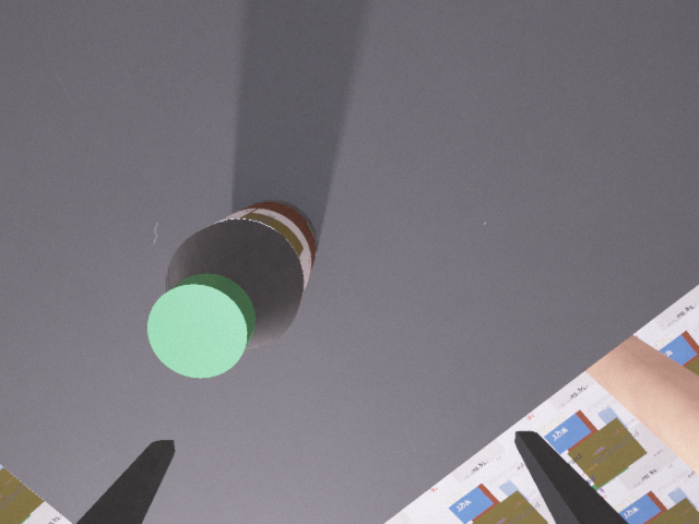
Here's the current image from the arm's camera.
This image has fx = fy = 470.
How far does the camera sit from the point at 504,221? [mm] 283 millimeters
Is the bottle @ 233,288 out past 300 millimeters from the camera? no
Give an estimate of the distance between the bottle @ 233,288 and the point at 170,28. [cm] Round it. 19 centimeters
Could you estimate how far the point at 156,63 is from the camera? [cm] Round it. 26 centimeters
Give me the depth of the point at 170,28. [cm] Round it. 26 centimeters
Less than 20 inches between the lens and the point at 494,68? yes
